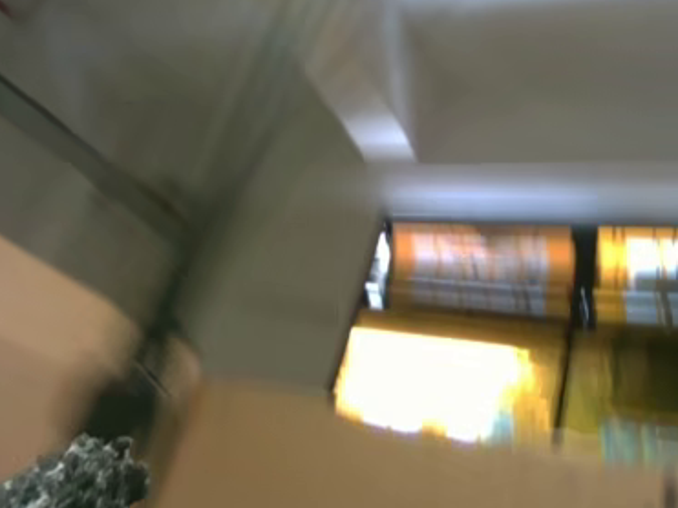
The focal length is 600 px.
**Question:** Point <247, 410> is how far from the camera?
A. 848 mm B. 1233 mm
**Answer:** B

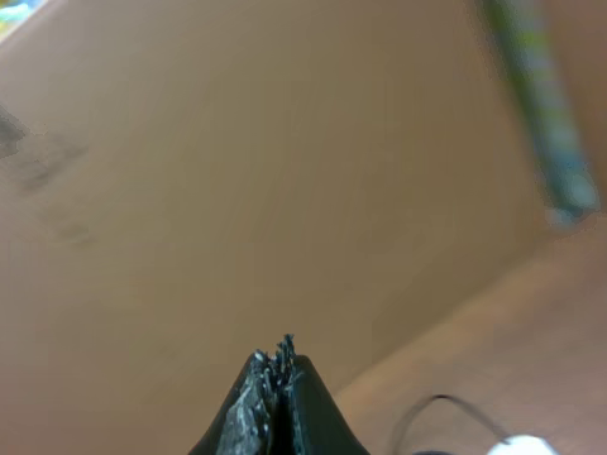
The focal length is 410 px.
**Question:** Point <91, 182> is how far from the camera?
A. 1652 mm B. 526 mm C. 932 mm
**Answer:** B

